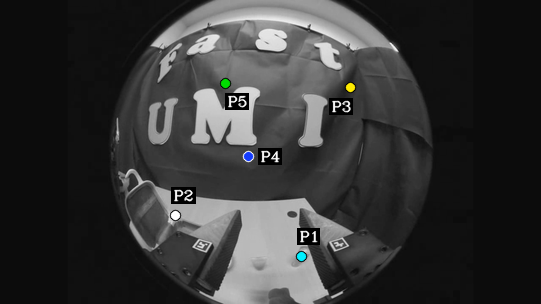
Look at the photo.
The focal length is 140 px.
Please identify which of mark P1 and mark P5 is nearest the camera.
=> mark P1
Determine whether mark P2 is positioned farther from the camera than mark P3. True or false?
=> false
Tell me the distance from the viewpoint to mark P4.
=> approximately 69.8 cm
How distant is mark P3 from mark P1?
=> approximately 109.7 cm
